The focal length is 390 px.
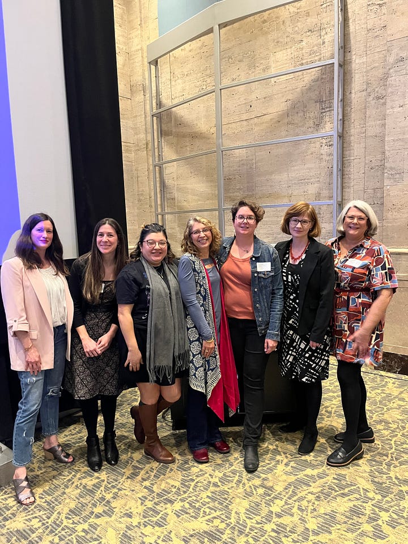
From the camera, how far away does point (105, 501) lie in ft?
6.95

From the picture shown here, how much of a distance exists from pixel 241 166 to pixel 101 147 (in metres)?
2.29

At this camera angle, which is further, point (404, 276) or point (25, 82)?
point (404, 276)

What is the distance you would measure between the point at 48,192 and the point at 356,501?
2786 mm

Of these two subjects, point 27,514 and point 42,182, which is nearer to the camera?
point 27,514

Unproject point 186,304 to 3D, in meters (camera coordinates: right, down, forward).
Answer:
(-0.10, 0.19, 2.29)

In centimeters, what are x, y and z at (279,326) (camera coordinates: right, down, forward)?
(45, 33, 234)

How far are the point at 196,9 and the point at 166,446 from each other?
4.90m

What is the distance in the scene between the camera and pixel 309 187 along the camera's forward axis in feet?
14.6

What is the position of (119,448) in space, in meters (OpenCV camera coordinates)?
(-0.57, 1.20, 2.66)

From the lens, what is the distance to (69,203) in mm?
3033

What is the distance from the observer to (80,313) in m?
2.37

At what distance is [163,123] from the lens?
233 inches

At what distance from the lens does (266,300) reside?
7.61 feet

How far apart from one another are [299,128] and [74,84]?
257 cm

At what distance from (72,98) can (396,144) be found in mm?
2972

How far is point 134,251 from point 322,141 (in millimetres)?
2919

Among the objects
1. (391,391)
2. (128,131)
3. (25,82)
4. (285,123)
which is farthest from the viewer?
(128,131)

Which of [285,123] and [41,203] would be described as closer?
[41,203]

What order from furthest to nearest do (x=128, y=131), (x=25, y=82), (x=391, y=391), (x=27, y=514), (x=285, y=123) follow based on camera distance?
(x=128, y=131)
(x=285, y=123)
(x=391, y=391)
(x=25, y=82)
(x=27, y=514)

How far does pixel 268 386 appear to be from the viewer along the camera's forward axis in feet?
9.16

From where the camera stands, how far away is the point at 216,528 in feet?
6.21

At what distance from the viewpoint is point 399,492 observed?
2105mm
